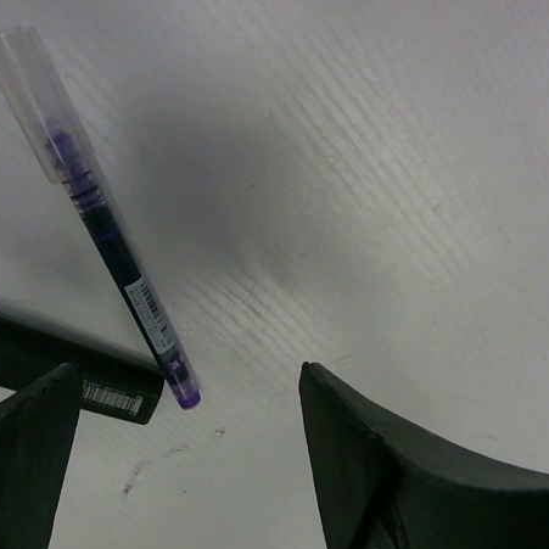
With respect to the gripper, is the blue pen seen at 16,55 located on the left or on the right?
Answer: Left, that's it.
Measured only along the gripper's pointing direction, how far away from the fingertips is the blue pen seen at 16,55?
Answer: 71 mm ahead.
